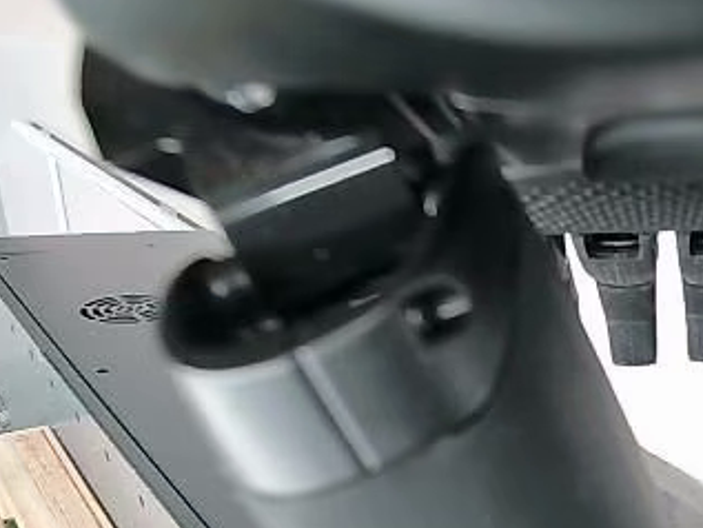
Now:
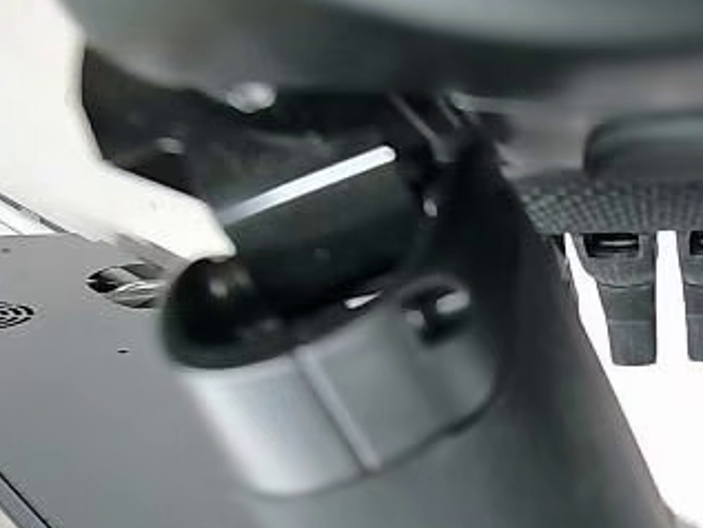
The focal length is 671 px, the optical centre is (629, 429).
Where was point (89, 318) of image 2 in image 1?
hidden
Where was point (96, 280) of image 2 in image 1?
hidden
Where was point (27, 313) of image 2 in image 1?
hidden
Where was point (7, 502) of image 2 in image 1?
[158, 488]
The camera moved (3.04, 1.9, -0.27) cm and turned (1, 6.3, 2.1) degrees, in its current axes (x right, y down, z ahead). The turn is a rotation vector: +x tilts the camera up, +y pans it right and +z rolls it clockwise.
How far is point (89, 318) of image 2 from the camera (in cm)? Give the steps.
Match in image 1: hidden, so can't triangulate
Depth by eye ~ 88.8 cm
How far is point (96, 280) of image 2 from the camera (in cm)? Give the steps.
Match in image 1: hidden, so can't triangulate
Depth by eye ~ 101.3 cm
